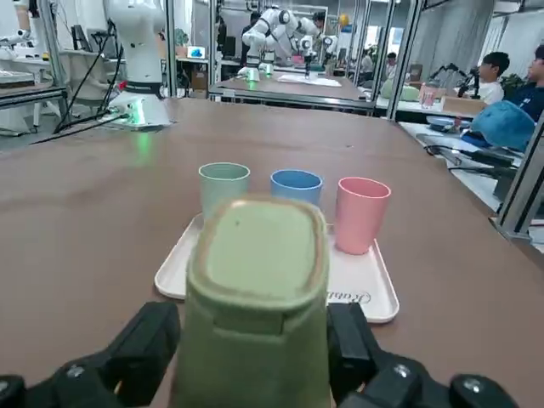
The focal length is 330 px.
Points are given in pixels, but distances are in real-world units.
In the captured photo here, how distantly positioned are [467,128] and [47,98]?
211.3 centimetres

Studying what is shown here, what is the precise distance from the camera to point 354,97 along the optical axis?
2503 mm

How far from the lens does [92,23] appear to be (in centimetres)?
417.6

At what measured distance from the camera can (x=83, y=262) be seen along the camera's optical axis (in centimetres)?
44.4

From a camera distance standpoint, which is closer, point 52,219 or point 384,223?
point 52,219

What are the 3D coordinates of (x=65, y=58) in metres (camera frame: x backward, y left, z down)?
(-3.421, 2.192, -1.569)

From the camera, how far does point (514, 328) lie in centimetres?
39.5

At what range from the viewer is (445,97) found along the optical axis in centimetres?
229.8

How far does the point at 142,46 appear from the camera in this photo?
3.407 feet

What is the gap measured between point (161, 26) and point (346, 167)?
0.757m

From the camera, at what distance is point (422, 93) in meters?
2.599

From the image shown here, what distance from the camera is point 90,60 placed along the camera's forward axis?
11.501 feet

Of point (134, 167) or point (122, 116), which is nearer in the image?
point (134, 167)

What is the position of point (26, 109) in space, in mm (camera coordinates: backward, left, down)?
(-3708, 2821, -1120)

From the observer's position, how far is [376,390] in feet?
0.276

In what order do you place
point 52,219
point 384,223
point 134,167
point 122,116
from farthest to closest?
1. point 122,116
2. point 134,167
3. point 384,223
4. point 52,219

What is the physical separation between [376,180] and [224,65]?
503.6cm

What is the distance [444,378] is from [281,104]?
230.3 centimetres

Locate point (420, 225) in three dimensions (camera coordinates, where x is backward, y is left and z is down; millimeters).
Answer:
(-624, -277, 35)

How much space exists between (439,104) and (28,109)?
4269mm

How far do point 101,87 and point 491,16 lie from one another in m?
5.416

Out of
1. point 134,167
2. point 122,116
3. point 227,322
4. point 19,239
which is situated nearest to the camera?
point 227,322

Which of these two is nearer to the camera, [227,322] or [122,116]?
[227,322]
